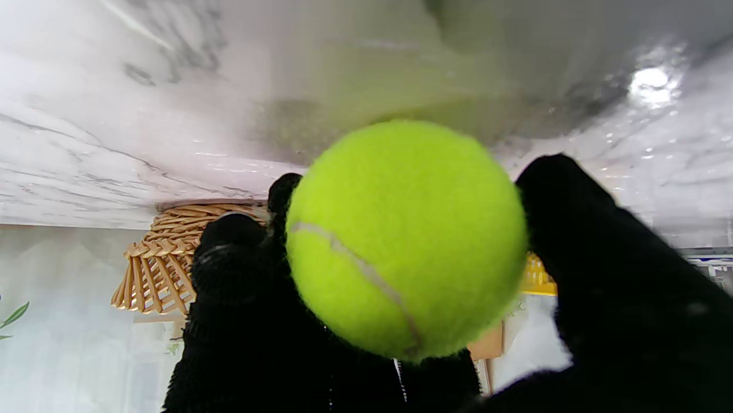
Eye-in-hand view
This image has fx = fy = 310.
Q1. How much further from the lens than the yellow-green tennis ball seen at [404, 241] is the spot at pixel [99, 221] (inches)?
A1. approx. 10.2in

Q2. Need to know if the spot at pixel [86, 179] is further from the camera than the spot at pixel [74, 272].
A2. no

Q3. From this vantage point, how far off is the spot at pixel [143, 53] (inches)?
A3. approx. 2.4in

